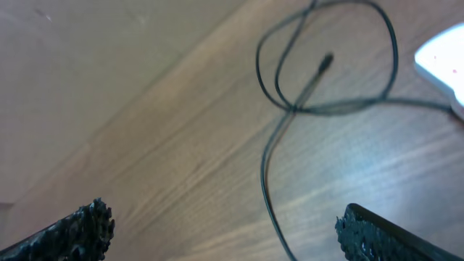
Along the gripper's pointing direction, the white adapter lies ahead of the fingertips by 176mm.
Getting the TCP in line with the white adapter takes 212mm right and 39mm up.
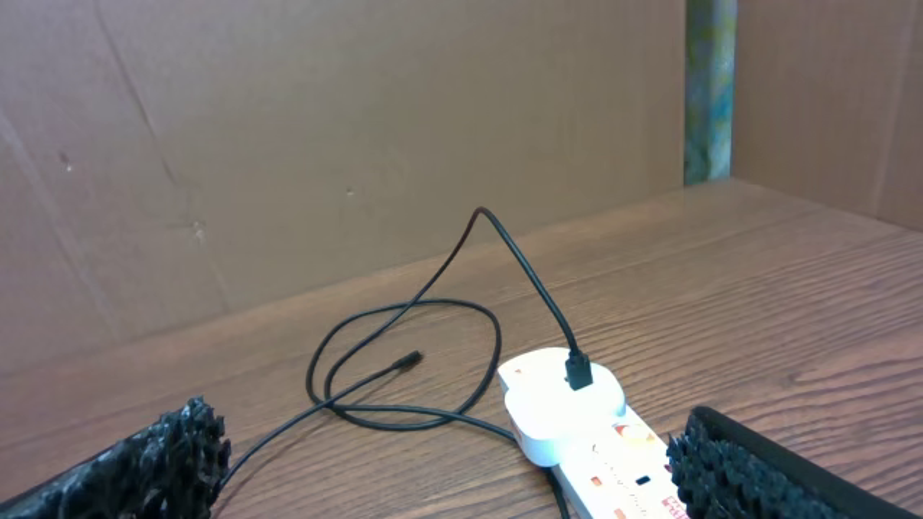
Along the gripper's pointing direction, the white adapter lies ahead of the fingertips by 130mm.
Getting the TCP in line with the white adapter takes 72mm right and 135mm down.
